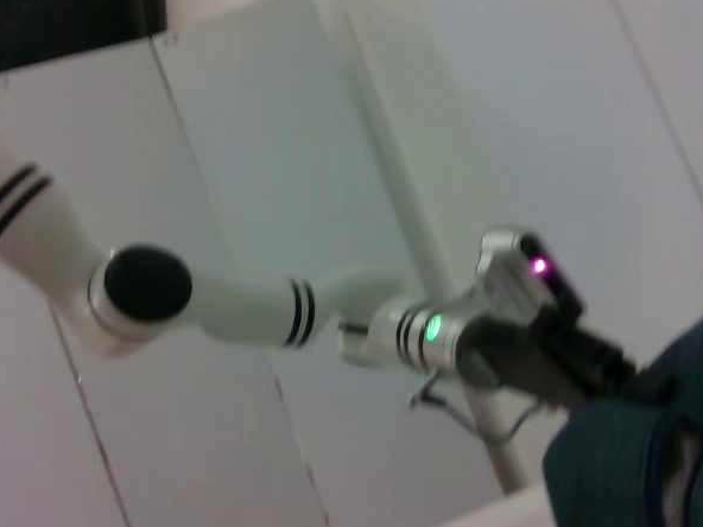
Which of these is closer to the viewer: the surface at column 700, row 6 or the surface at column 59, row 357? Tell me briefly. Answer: Looks like the surface at column 700, row 6.
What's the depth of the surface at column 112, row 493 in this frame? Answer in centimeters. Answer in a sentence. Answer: The surface at column 112, row 493 sits about 147 cm away.
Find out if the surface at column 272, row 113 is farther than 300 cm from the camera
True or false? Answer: false
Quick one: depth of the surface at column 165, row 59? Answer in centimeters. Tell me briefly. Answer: About 158 cm from the camera.
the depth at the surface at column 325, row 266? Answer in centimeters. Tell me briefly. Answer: Roughly 151 cm from the viewpoint.
